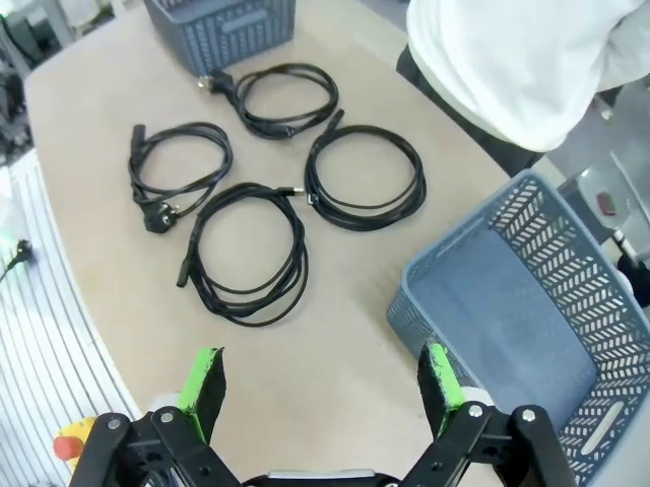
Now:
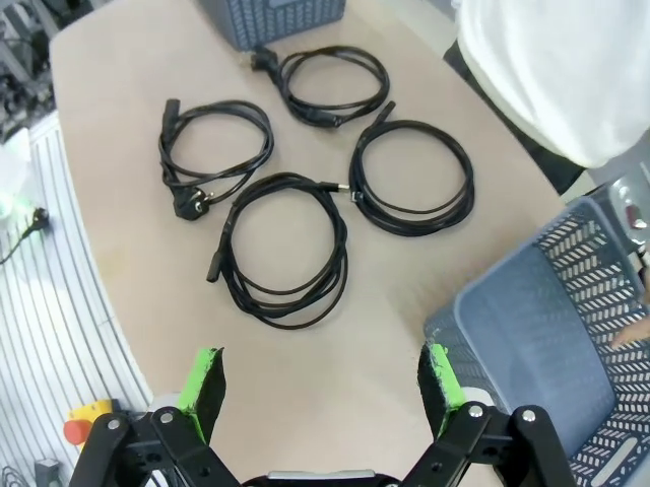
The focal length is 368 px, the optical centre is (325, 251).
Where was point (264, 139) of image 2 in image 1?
[223, 154]
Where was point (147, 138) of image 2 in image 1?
[117, 162]
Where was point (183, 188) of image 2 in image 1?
[151, 204]
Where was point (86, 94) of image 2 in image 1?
[60, 128]
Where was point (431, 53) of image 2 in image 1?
[380, 63]
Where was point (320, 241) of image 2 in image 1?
[280, 242]
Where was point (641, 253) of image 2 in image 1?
[619, 240]
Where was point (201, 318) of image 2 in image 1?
[174, 323]
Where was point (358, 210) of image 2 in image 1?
[314, 211]
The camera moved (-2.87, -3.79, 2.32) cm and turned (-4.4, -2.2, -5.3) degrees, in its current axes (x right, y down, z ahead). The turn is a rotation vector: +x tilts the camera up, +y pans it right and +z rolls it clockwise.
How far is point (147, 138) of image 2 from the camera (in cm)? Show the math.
Match in image 1: (117, 162)
Lens distortion: too large to triangulate
Estimated depth ≈ 46.2 cm
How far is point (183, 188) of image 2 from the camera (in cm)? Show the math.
Match in image 1: (151, 204)
Lens distortion: too large to triangulate
Estimated depth ≈ 41.0 cm
